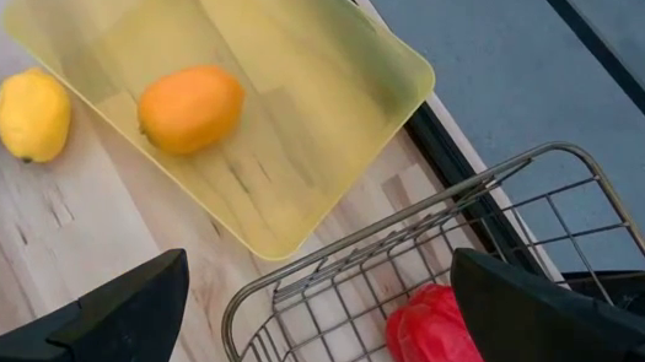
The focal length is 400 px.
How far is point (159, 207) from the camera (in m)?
0.310
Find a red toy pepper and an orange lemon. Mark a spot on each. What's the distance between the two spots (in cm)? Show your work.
Red toy pepper: at (445, 344), depth ≈ 23.9 cm
Orange lemon: at (191, 107), depth ≈ 27.6 cm
Gap in the image plane ≈ 22.2 cm
Depth gap = 27.6 - 23.9 = 3.7 cm
Straight-line distance = √(gap in the image plane² + depth gap²) = √(22.2² + 3.7²) = 22.5 cm
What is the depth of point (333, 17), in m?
0.319
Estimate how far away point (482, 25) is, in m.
1.428
